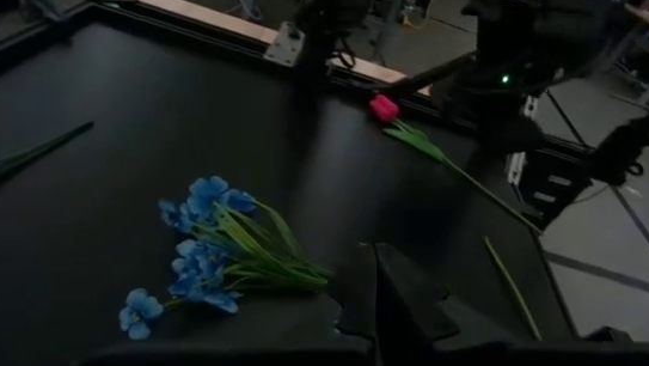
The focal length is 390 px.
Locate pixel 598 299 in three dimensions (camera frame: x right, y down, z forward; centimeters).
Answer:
(128.8, 54.8, 173.4)

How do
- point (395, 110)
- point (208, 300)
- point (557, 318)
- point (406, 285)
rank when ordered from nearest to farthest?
point (406, 285) < point (208, 300) < point (557, 318) < point (395, 110)

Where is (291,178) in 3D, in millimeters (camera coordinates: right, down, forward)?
(-41, -5, 489)

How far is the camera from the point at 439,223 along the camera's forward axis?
1.647ft

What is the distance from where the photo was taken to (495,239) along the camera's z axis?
0.507 m

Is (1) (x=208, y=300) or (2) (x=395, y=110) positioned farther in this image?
(2) (x=395, y=110)

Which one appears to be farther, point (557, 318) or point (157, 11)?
point (157, 11)

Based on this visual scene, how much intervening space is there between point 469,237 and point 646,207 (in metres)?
2.883

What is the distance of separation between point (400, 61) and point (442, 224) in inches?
121.08

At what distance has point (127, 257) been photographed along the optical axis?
0.350 m

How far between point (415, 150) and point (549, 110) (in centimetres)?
343.0

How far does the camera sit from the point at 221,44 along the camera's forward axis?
0.676 meters

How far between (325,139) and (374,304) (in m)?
0.504

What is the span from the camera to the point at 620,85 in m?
4.682

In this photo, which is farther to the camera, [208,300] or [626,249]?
[626,249]

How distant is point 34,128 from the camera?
436 millimetres

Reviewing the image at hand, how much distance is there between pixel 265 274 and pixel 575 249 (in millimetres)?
2163

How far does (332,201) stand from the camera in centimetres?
47.9

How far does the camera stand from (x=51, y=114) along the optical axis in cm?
45.9

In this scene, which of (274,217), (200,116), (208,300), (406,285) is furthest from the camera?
(200,116)

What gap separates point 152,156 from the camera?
45.2 centimetres

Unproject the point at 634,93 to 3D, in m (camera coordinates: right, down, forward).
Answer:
(3.792, -1.091, 4.576)

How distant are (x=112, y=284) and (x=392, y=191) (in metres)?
0.342
